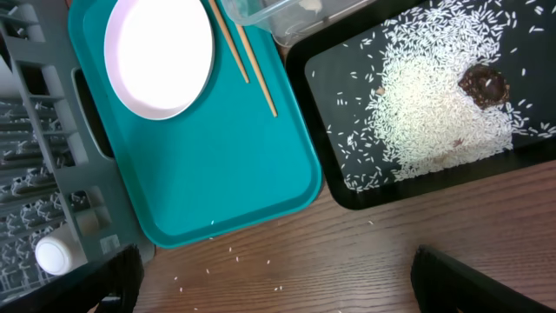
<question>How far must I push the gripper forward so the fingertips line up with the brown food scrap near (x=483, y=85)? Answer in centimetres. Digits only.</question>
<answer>20.0</answer>
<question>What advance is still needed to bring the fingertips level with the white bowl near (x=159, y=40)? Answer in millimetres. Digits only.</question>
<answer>349</answer>
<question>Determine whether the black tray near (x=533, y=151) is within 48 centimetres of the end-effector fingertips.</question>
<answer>yes</answer>
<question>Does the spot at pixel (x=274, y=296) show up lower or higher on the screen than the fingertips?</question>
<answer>lower</answer>
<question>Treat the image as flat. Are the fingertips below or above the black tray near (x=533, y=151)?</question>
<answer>below</answer>
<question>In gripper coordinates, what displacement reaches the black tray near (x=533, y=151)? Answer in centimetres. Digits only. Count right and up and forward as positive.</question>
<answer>[23.6, -3.2, 16.5]</answer>
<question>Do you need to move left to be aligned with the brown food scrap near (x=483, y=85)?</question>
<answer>no</answer>
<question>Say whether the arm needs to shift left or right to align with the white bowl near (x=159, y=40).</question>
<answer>left</answer>
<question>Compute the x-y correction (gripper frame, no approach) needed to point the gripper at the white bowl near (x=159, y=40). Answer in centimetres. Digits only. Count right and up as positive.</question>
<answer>[-16.5, 5.5]</answer>
